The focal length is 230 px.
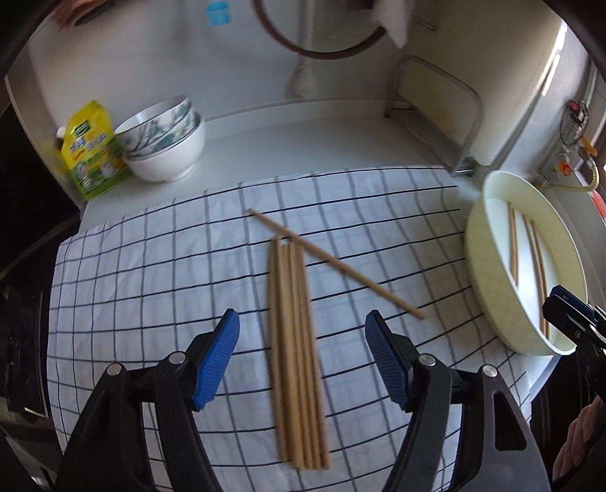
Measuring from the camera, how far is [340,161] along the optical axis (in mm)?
341

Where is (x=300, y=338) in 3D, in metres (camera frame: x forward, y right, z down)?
(0.207, -0.002, 0.080)

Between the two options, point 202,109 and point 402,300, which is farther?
point 202,109

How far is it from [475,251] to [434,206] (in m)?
0.102

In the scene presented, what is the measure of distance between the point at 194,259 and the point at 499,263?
1.085 ft

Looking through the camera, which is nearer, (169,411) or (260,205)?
(169,411)

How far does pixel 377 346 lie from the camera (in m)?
0.097

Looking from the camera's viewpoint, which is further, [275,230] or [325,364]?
[275,230]

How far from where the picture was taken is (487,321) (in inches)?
8.34

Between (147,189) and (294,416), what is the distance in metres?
0.382

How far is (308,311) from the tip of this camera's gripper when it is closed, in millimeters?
92

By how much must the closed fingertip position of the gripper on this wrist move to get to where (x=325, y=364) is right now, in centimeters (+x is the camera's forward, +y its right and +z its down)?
(6.9, 2.2, 6.9)

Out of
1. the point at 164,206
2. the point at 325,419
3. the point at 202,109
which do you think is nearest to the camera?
the point at 325,419

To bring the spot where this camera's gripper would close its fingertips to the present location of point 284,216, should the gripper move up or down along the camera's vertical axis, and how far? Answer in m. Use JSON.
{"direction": "up", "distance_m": 0.080}

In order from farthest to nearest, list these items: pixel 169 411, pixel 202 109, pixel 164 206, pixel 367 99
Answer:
pixel 367 99
pixel 202 109
pixel 164 206
pixel 169 411

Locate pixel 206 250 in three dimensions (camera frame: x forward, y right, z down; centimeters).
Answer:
(25.4, -11.1, -0.4)

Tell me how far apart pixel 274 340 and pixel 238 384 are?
2.22 inches

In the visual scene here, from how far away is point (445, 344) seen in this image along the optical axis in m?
0.204

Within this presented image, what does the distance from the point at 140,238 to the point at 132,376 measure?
0.255 metres

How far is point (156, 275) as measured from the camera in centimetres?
23.7

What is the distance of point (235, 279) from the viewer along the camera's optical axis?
0.785 ft

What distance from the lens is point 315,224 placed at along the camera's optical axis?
0.275m

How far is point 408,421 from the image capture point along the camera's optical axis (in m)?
0.167

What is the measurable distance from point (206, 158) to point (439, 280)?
1.284 ft

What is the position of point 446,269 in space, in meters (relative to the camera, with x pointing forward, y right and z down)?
(0.247, 0.178, 0.019)

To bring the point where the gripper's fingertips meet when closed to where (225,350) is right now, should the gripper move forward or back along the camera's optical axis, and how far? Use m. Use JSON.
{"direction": "back", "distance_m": 0.037}

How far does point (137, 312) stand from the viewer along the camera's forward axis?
0.214 meters
